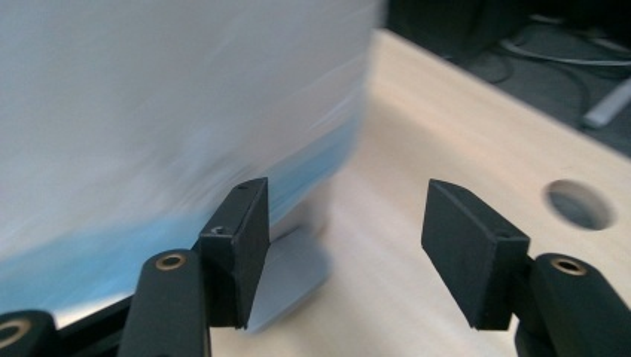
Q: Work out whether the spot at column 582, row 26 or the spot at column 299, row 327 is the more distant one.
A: the spot at column 582, row 26
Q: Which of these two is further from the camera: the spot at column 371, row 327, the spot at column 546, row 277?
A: the spot at column 371, row 327
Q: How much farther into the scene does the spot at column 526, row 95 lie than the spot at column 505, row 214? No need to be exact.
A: ~118 cm
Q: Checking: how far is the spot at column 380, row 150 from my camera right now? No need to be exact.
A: ~30 cm
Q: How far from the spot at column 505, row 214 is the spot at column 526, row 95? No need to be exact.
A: ~148 cm
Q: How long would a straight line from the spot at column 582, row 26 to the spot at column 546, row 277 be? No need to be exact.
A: ~224 cm
